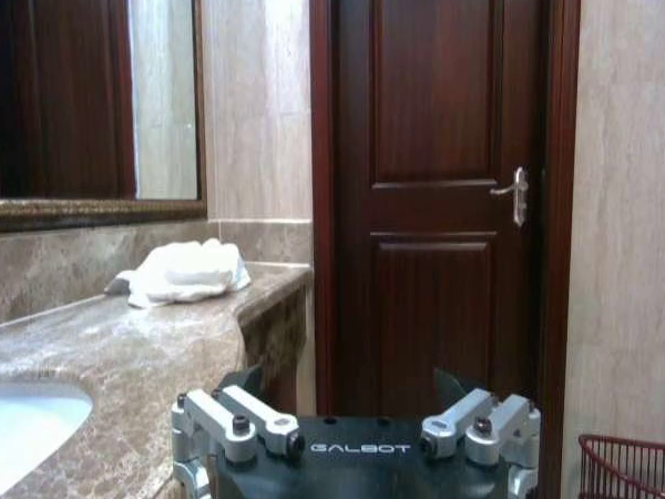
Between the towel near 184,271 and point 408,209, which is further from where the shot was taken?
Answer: point 408,209
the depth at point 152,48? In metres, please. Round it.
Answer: 1.4 m
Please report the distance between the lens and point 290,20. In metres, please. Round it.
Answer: 1.3 m
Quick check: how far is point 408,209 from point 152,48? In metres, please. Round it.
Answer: 1.1 m
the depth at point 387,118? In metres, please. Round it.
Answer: 1.3 m
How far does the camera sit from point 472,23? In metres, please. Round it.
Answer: 1.2 m
